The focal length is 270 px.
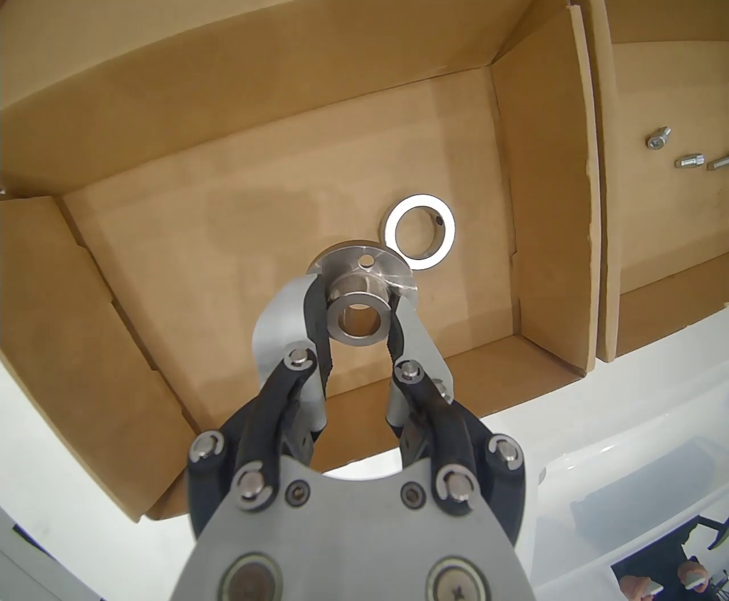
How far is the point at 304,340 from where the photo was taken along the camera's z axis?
0.317 ft

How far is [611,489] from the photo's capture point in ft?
1.12

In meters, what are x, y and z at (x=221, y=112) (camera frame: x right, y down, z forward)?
(-0.074, -0.106, 0.145)

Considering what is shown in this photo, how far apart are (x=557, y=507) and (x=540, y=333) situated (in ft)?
0.98

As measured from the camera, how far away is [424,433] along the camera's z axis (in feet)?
0.25

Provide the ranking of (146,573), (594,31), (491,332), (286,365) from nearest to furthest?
(286,365)
(594,31)
(491,332)
(146,573)

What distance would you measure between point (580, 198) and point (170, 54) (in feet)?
0.69

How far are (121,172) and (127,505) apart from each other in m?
0.21

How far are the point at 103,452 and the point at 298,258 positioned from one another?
0.553 feet

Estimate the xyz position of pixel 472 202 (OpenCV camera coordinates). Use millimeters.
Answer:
(85, -73, 194)

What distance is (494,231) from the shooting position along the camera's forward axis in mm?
203

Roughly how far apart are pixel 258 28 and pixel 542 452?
0.42m

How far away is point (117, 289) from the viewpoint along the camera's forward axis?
0.18 metres

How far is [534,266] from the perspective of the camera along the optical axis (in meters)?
0.19

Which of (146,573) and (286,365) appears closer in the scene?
(286,365)

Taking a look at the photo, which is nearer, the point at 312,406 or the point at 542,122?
the point at 312,406

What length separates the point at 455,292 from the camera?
0.21m

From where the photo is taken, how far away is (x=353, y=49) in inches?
5.12

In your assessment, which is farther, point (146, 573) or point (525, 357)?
point (146, 573)

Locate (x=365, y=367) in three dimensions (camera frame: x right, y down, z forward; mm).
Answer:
(9, 52, 225)

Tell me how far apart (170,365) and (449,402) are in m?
0.20

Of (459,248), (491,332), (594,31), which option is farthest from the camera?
(491,332)

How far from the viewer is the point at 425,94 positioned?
0.17 m
